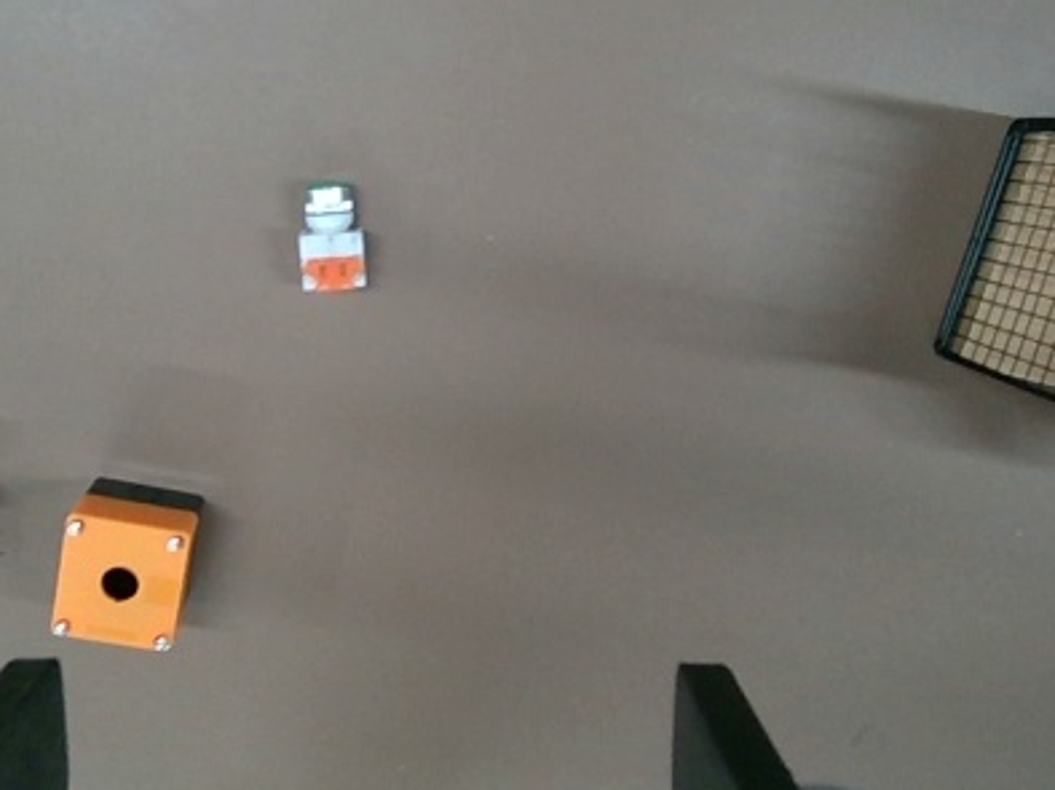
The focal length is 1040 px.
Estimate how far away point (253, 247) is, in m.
0.637
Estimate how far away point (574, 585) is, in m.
0.699
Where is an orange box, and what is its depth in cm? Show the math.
Position in the image: (132, 534)
Edge pixels: (62, 553), (188, 576)
Size in the image = sqrt((188 - 62)**2 + (576 - 553)**2) = 128 px
Physical size ~ 7.4 cm
Distance from the camera = focal length * physical size / size in the image = 1040 * 7.4 / 128 = 60.1 cm
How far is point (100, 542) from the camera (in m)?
0.602
